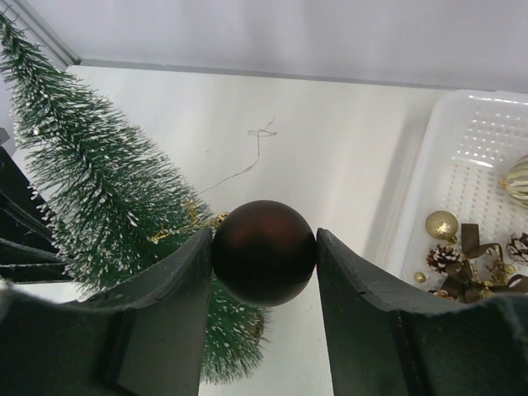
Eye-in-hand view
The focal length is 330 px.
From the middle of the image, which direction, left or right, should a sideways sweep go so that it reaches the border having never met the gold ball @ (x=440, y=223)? left
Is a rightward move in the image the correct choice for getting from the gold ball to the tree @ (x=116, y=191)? no
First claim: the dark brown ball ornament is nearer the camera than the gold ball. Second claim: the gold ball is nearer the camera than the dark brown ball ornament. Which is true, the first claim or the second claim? the first claim
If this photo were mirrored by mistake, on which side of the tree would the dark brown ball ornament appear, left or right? left
